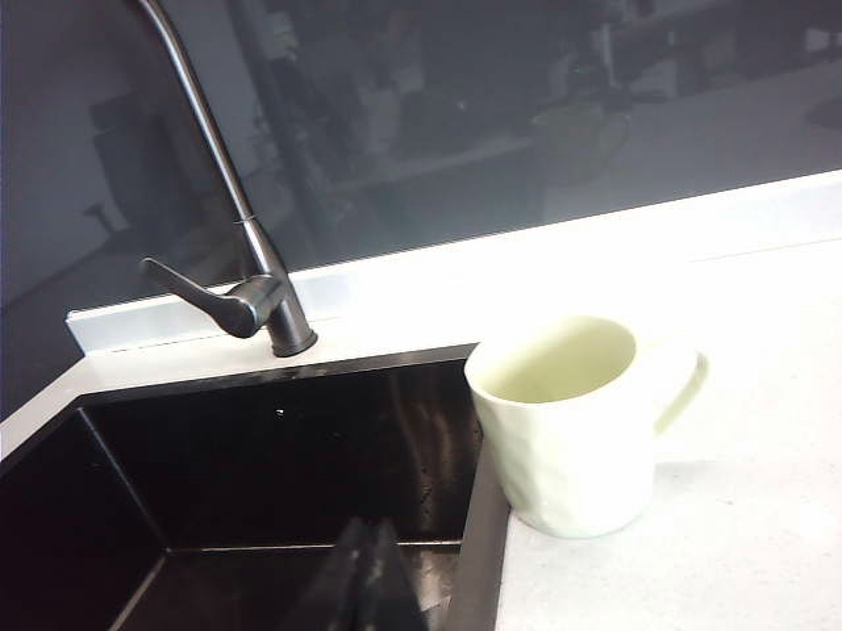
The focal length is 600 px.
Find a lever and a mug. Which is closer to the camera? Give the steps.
Lever: at (241, 309), depth ≈ 53.3 cm
Mug: at (562, 463), depth ≈ 28.7 cm
Comparison: 28.7 < 53.3
Closer to the camera: mug
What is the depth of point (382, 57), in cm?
54.6
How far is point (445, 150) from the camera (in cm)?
57.6
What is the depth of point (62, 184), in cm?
68.0
